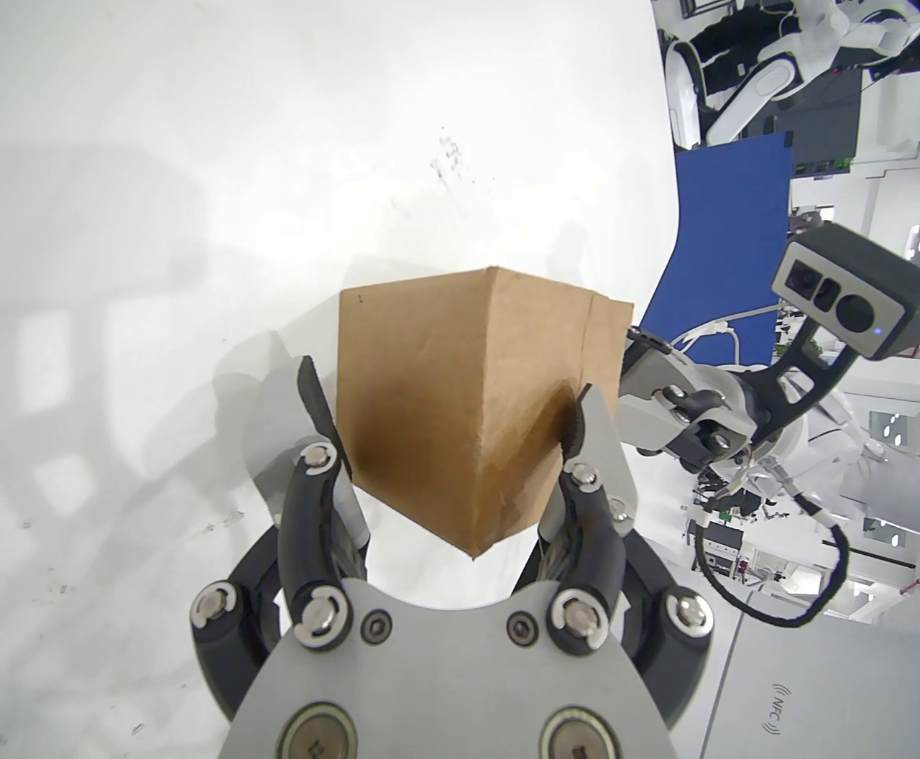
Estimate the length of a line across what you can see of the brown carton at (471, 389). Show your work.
True size: about 8.2 cm
Edge pixels: (445, 540), (493, 266)
Size in the image = sqrt((493 - 445)^2 + (540 - 266)^2) = 278 px
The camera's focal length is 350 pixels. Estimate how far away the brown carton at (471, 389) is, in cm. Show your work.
Depth = focal length * true size / size in the image = 350 * 8.2 / 278 = 10.3 cm
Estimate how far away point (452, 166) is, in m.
0.175
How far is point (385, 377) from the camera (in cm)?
12.0
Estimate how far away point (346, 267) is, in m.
0.142
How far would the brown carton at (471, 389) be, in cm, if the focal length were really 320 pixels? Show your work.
Depth = focal length * true size / size in the image = 320 * 8.2 / 278 = 9.4 cm
